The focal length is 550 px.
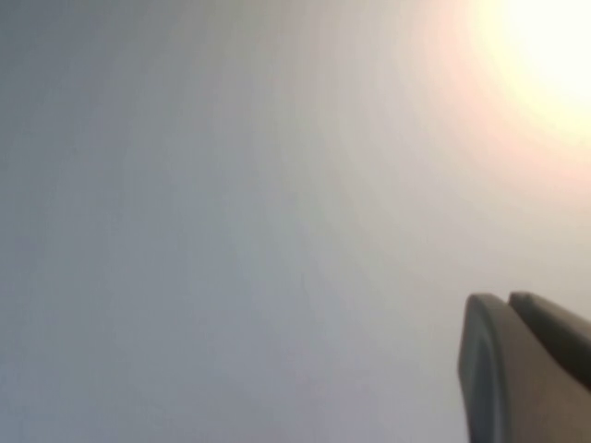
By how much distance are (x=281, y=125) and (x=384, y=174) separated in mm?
153

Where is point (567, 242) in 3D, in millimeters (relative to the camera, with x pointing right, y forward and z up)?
(353, 707, -18)

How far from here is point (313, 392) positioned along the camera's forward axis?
699 mm

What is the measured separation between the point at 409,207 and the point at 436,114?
0.13 metres

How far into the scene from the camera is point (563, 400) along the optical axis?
0.07m

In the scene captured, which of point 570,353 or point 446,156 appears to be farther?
point 446,156

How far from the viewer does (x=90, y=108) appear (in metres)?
0.76

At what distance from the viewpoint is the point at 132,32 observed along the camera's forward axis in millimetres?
768

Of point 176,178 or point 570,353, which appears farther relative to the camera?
point 176,178

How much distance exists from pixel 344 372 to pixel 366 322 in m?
0.07

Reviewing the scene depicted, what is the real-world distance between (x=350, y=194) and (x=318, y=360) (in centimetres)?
21.8

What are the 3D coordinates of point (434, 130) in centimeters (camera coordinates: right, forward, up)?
(19.4, 73.7, 12.9)

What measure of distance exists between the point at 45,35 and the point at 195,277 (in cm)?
39.8

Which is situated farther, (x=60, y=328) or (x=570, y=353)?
(x=60, y=328)

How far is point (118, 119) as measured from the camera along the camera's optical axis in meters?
0.75

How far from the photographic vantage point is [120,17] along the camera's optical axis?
772 millimetres

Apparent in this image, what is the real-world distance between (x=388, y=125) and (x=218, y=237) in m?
0.27

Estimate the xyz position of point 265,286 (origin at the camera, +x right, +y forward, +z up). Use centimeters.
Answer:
(-2.9, 71.9, -7.6)

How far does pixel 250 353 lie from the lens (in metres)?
0.71

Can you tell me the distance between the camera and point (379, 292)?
2.329 ft

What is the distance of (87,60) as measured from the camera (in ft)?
2.51
